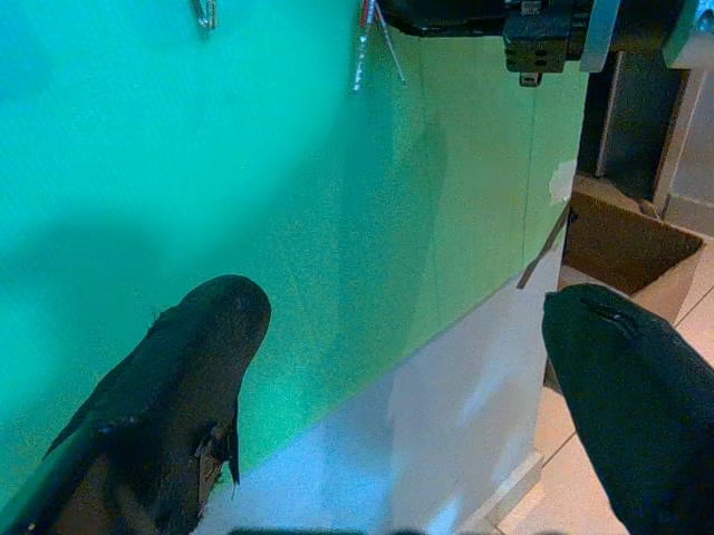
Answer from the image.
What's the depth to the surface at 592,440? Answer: 0.080 metres
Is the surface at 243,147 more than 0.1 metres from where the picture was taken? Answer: yes
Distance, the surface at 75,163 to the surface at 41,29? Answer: 0.047 metres
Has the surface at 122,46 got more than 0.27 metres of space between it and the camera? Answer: no
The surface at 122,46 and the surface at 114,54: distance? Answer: 0.004 metres
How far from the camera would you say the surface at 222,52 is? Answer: 0.199 metres
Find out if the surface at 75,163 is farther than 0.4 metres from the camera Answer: no
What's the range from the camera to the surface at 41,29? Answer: 0.158 metres
